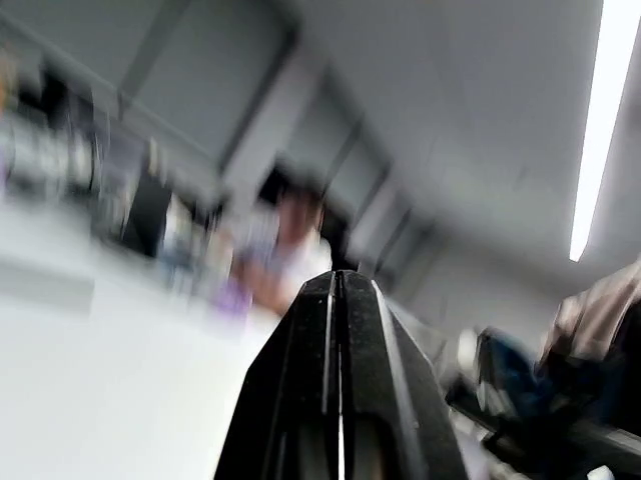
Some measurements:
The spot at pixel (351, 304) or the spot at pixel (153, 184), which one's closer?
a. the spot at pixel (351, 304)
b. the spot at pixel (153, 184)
a
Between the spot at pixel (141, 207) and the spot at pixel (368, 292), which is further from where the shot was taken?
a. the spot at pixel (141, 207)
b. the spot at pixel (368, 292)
a
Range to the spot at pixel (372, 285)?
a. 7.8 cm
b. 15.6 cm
a
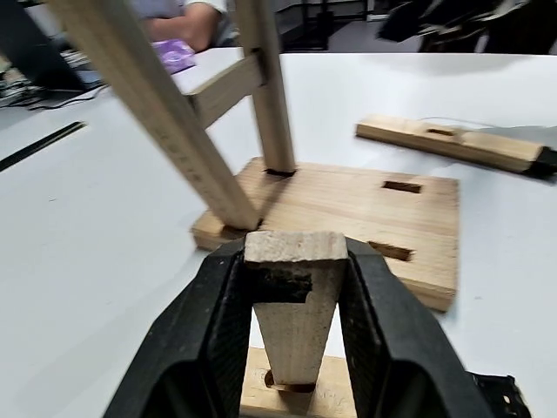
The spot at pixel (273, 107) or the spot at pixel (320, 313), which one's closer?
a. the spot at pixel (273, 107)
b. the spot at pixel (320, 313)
b
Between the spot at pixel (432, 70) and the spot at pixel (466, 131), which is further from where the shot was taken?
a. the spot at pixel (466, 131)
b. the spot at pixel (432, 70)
b
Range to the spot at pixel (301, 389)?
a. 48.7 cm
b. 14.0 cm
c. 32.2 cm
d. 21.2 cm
b
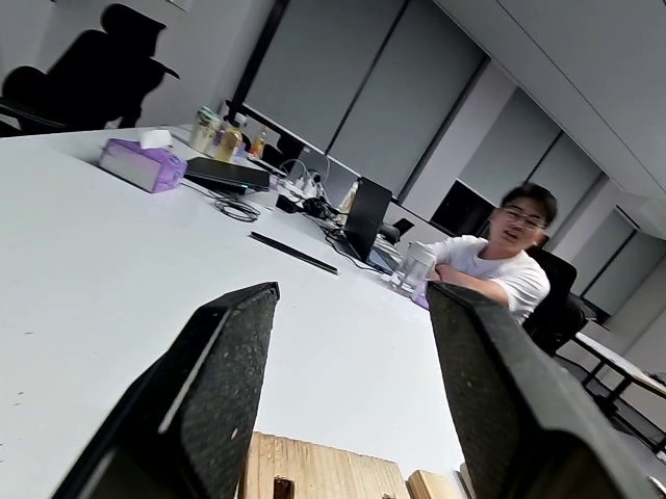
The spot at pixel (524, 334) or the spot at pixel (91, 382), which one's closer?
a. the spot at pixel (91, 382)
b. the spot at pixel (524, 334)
b
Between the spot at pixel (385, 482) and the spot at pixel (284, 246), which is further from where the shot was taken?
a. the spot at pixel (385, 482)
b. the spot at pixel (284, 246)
b
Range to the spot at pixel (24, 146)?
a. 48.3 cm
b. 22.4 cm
a
